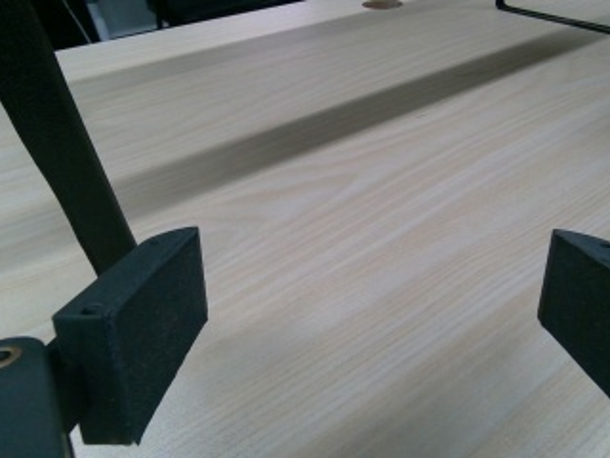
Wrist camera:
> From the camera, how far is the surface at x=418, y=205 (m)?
Roughly 0.232 meters.
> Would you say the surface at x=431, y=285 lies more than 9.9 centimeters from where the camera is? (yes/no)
Yes.
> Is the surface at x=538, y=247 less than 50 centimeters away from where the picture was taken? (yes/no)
Yes.
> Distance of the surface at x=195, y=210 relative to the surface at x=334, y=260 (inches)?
Roughly 3.5 inches.
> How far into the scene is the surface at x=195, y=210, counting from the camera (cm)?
Roughly 24.2 centimeters.
